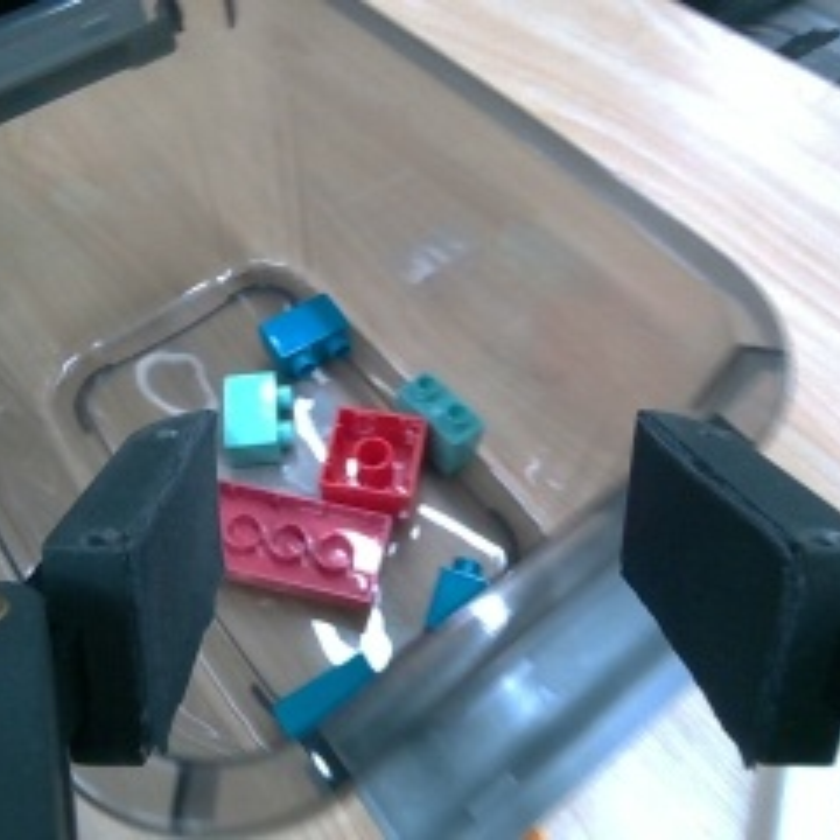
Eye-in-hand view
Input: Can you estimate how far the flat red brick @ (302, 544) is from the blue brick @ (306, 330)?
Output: 8.7 cm
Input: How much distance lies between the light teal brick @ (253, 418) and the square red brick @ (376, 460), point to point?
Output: 4.7 cm
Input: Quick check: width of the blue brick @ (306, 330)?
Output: 3.2 cm
